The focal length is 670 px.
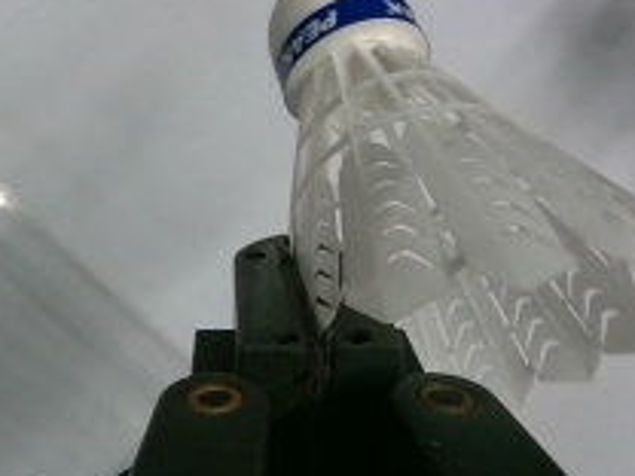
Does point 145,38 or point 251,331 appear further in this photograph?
point 145,38

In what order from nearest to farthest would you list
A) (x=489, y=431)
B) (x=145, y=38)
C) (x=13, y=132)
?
(x=489, y=431), (x=13, y=132), (x=145, y=38)

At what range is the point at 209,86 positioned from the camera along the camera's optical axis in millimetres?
315

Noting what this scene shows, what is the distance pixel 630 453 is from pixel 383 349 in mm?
298

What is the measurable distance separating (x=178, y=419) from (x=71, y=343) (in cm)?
20.7

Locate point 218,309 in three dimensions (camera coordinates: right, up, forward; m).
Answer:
(-0.043, -0.031, 0.282)

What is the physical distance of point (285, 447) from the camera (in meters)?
0.082

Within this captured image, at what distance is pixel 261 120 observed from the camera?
1.047 feet

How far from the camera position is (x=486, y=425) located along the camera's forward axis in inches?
2.85

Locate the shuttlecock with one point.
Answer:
(435, 193)

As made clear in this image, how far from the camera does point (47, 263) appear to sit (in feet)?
0.861

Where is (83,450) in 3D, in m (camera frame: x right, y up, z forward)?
(-0.091, -0.083, 0.246)

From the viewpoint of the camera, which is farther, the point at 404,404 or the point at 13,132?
the point at 13,132

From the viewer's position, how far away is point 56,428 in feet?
0.802

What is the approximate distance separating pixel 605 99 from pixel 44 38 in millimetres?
304

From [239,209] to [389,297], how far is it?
0.217 metres

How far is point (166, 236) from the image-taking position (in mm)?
285

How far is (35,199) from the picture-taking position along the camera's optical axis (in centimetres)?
26.9
